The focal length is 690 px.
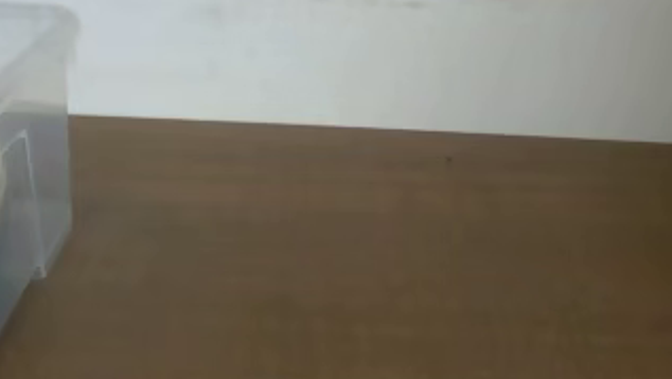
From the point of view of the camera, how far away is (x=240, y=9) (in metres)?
0.580

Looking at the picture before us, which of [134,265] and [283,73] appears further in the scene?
[283,73]

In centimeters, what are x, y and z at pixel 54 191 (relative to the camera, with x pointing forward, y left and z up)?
(41.6, 17.2, -0.1)

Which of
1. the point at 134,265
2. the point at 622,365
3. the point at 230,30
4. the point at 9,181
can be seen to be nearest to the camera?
the point at 9,181

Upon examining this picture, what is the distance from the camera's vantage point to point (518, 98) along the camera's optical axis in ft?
2.026

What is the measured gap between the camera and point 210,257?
433mm

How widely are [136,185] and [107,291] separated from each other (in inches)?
5.13

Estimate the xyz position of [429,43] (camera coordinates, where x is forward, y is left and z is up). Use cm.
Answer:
(59.3, -8.0, 12.5)

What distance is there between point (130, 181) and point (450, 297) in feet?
0.840

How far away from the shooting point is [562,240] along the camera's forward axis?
47.6cm

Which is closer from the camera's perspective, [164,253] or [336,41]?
[164,253]

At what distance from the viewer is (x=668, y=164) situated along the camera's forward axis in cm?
60.5

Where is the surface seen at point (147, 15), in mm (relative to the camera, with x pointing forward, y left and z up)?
(581, 159, 146)

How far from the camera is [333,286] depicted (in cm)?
41.4

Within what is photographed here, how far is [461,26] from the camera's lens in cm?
58.7

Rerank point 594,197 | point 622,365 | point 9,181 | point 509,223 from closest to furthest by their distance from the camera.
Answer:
point 9,181
point 622,365
point 509,223
point 594,197

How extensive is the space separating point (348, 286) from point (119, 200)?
7.28 inches

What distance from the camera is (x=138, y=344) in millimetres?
357

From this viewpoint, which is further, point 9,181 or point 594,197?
point 594,197

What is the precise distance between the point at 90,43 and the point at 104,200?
0.176 m

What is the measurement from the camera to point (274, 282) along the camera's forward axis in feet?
1.353

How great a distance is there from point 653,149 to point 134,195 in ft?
1.507

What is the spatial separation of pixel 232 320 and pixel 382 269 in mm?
103
